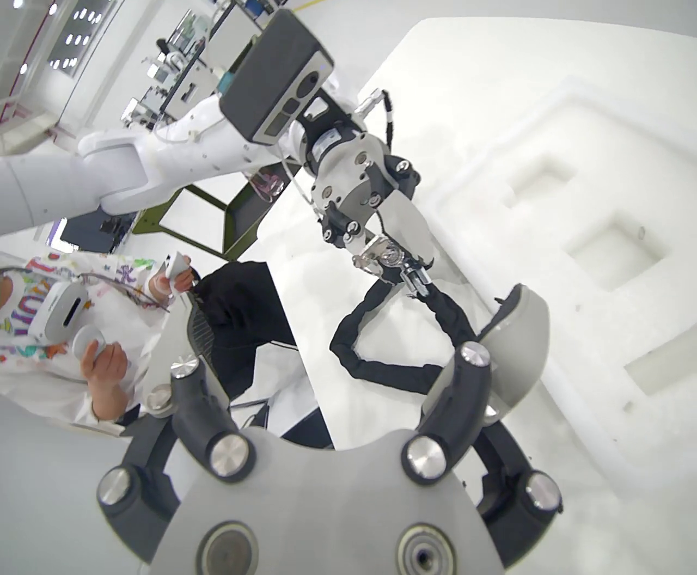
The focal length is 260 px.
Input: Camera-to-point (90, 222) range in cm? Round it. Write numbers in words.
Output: three hundred ninety-seven centimetres
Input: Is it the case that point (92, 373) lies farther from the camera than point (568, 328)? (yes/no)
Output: yes
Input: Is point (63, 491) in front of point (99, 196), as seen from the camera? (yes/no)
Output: yes
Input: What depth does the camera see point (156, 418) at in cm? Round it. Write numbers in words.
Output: eight centimetres
